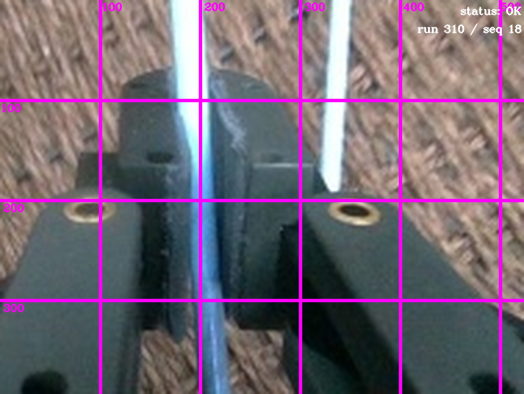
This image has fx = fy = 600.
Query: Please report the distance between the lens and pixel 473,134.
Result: Approx. 0.174 m
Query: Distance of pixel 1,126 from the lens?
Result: Approx. 0.161 m
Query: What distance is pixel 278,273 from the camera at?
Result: Approx. 0.090 m
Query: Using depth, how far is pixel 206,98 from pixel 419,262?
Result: Approx. 0.047 m
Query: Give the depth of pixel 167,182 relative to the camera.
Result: Approx. 0.085 m
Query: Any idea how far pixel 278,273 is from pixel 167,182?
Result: Approx. 0.021 m
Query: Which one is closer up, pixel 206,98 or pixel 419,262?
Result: Pixel 419,262
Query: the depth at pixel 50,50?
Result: Approx. 0.165 m
